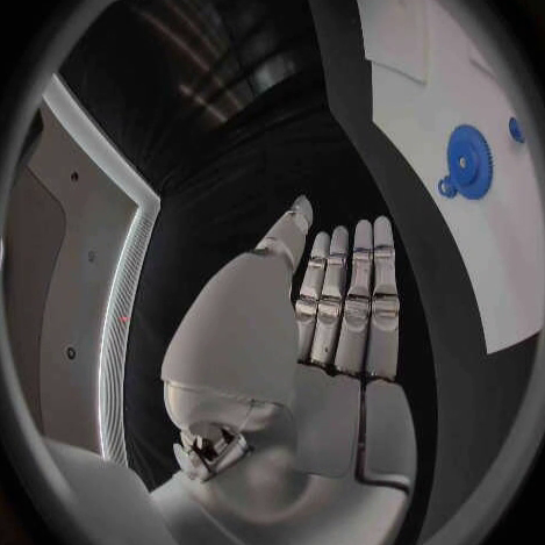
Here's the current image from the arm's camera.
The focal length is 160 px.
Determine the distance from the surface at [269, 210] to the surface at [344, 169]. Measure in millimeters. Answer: approx. 443 mm
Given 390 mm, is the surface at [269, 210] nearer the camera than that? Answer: no
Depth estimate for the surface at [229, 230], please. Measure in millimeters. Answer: approx. 879 mm
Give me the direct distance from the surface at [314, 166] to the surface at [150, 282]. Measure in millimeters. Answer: approx. 1395 mm
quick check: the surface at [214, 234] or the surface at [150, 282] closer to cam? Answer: the surface at [214, 234]
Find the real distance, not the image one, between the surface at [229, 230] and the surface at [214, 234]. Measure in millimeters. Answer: approx. 116 mm
